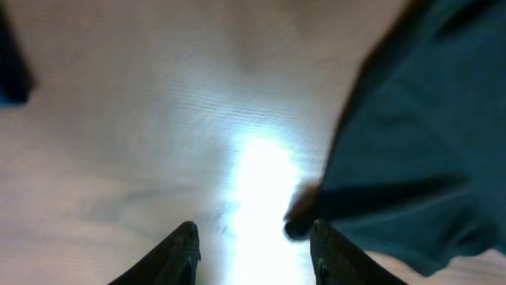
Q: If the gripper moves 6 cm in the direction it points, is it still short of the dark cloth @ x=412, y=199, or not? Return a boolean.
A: true
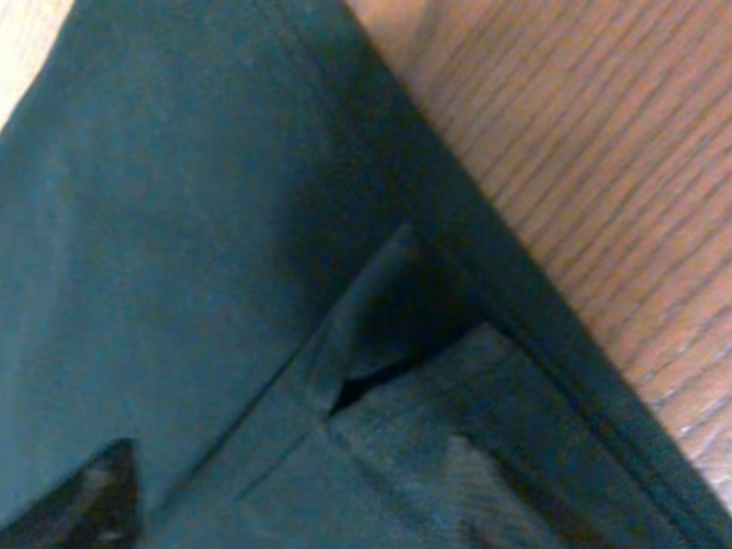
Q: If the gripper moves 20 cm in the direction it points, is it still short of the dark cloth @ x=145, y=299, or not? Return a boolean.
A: false
